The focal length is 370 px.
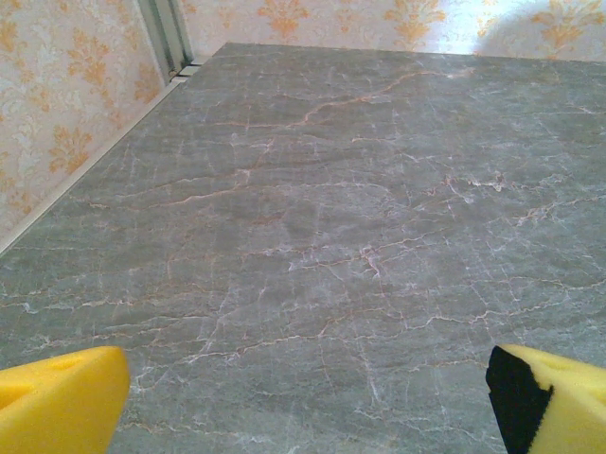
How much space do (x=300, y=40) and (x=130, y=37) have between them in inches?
7.61

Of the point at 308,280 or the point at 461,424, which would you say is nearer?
the point at 461,424

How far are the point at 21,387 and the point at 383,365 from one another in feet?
0.462

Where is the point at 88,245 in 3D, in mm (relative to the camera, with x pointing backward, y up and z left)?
(-238, -11, 135)

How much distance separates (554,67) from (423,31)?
13.3cm

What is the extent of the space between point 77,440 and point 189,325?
0.115m

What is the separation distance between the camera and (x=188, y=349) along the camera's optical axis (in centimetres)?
18.4

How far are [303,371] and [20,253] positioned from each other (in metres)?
0.199

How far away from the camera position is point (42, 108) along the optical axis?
32.9cm

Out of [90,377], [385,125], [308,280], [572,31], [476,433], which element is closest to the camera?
[90,377]

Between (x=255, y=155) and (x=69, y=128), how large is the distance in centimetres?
20.4

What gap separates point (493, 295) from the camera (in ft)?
0.632

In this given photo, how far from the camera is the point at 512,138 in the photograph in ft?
0.939

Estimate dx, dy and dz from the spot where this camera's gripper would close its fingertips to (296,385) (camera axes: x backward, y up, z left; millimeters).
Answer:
(-75, -37, 2)

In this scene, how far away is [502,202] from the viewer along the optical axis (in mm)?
239

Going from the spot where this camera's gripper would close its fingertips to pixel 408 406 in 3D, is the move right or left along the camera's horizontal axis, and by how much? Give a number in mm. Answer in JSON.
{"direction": "right", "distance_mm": 46}

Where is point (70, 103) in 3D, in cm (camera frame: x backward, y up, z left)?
(-35.6, 12.0, 22.0)

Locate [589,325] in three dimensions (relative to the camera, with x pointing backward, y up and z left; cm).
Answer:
(-17.8, -4.7, -14.0)

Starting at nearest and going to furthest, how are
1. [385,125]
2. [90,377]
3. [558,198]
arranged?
[90,377] < [558,198] < [385,125]

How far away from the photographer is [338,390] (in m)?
0.165

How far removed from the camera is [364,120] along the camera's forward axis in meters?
0.318

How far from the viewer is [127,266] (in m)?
0.223

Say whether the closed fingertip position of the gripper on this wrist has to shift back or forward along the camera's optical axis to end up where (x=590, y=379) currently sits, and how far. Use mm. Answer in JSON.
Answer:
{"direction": "back", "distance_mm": 23}

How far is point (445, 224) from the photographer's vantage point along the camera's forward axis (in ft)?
0.751

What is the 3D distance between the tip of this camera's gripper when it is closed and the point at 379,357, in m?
0.093

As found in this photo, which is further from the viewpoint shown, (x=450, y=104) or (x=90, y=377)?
(x=450, y=104)

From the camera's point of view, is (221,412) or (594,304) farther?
(594,304)
